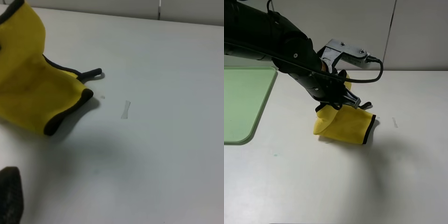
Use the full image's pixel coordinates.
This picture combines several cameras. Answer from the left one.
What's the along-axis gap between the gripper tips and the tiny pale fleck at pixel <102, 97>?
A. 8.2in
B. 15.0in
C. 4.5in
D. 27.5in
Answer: B. 15.0in
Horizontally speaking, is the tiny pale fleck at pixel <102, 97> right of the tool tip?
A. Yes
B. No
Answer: B. No
